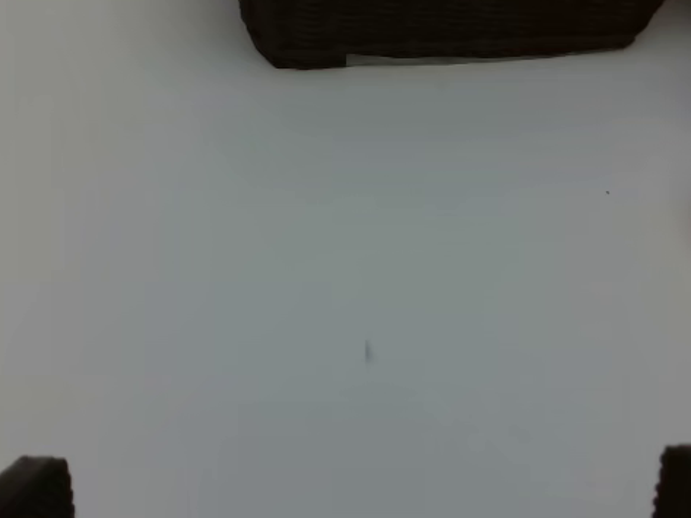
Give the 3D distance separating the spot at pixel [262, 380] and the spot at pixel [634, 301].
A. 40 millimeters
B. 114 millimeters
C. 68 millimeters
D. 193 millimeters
D
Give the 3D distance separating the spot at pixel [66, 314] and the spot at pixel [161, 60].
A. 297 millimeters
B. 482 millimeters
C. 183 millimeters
C
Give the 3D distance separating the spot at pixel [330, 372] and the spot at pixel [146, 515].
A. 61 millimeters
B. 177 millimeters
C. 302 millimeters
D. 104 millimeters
D
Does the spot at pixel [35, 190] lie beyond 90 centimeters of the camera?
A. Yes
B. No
B
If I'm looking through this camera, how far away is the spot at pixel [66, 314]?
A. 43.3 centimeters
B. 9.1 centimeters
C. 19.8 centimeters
A
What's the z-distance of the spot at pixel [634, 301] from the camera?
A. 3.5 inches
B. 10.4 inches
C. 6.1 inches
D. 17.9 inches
D
